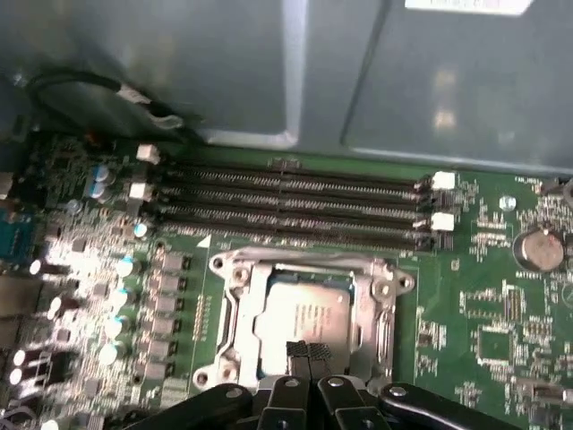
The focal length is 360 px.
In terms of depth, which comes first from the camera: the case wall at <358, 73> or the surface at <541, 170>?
The case wall at <358, 73>.
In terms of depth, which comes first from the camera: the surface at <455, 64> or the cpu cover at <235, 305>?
The surface at <455, 64>.
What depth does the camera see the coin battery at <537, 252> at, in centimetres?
17.3 centimetres.
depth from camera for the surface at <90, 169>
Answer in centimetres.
19.3 centimetres.
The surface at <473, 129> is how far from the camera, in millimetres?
151 millimetres.
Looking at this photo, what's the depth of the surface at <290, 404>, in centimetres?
9.7 centimetres.
